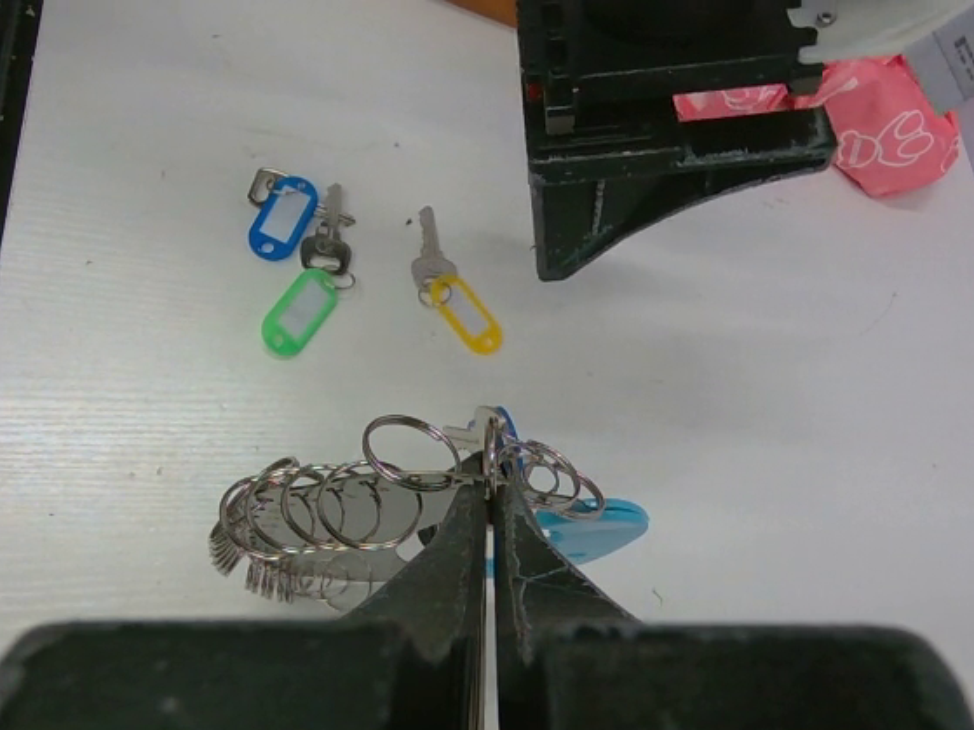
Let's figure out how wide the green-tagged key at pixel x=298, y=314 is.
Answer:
My estimate is 2.0 centimeters.
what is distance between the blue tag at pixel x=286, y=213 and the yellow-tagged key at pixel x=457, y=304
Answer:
9.6 centimeters
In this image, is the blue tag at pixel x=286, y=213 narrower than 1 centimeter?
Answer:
nope
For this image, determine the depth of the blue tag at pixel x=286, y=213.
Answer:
The blue tag at pixel x=286, y=213 sits about 33.6 centimeters away.
